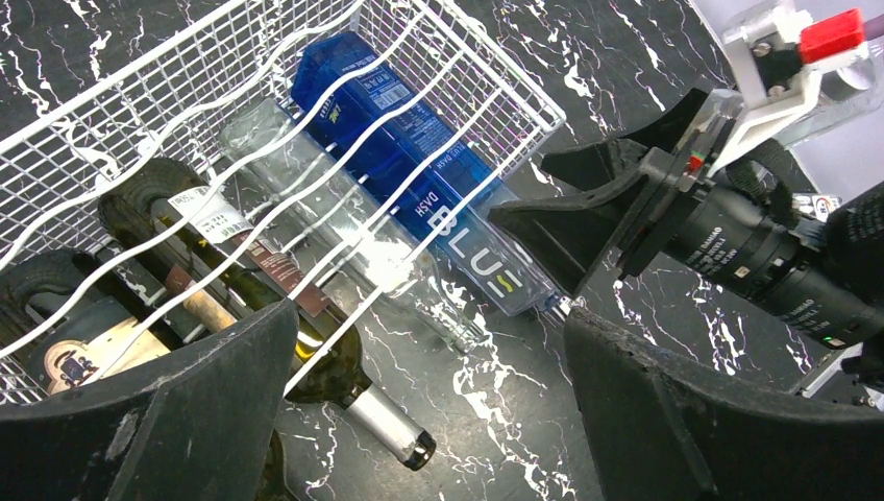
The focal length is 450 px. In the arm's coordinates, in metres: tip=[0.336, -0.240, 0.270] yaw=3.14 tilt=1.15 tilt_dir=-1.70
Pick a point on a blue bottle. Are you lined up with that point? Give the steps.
Blue bottle: pixel (495, 263)
Where the gripper would land if lowered vertically: (359, 345)
Error right in the picture ≈ 0.109 m
Error up in the picture ≈ 0.067 m
Picture right, in the arm's axes = (cos(yaw), sin(yaw)) = (cos(3.14), sin(3.14)) = (-1.000, 0.002)
Picture up, in the arm's axes = (-sin(yaw), cos(yaw)) = (-0.002, -1.000)
Move = error right * picture right + error up * picture up = 0.109 * (-1.000, 0.002) + 0.067 * (-0.002, -1.000) = (-0.109, -0.067) m
Goal = tip + move = (0.336, -0.240) + (-0.109, -0.067) = (0.227, -0.307) m
Distance to move = sqrt((-0.109)^2 + (-0.067)^2) = 0.128 m
Lined up (within 0.02 m)? 0.128 >= 0.02, so no
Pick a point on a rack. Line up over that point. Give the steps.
Rack: pixel (238, 60)
Where the gripper would land if lowered vertically: (359, 345)
Error right in the picture ≈ -0.115 m
Error up in the picture ≈ 0.256 m
Picture right, in the arm's axes = (cos(yaw), sin(yaw)) = (cos(3.14), sin(3.14)) = (-1.000, 0.002)
Picture up, in the arm's axes = (-sin(yaw), cos(yaw)) = (-0.002, -1.000)
Move = error right * picture right + error up * picture up = -0.115 * (-1.000, 0.002) + 0.256 * (-0.002, -1.000) = (0.114, -0.256) m
Goal = tip + move = (0.336, -0.240) + (0.114, -0.256) = (0.450, -0.496) m
Distance to move = sqrt(0.114^2 + (-0.256)^2) = 0.280 m
Lined up before the move (within 0.02 m)? 0.280 >= 0.02, so no
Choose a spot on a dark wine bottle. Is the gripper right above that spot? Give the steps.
Dark wine bottle: pixel (78, 349)
Where the gripper would land if lowered vertically: (359, 345)
Error right in the picture ≈ -0.169 m
Error up in the picture ≈ -0.007 m
Picture right, in the arm's axes = (cos(yaw), sin(yaw)) = (cos(3.14), sin(3.14)) = (-1.000, 0.002)
Picture up, in the arm's axes = (-sin(yaw), cos(yaw)) = (-0.002, -1.000)
Move = error right * picture right + error up * picture up = -0.169 * (-1.000, 0.002) + (-0.007) * (-0.002, -1.000) = (0.169, 0.007) m
Goal = tip + move = (0.336, -0.240) + (0.169, 0.007) = (0.505, -0.233) m
Distance to move = sqrt(0.169^2 + 0.007^2) = 0.169 m
Lined up (within 0.02 m)? 0.169 >= 0.02, so no
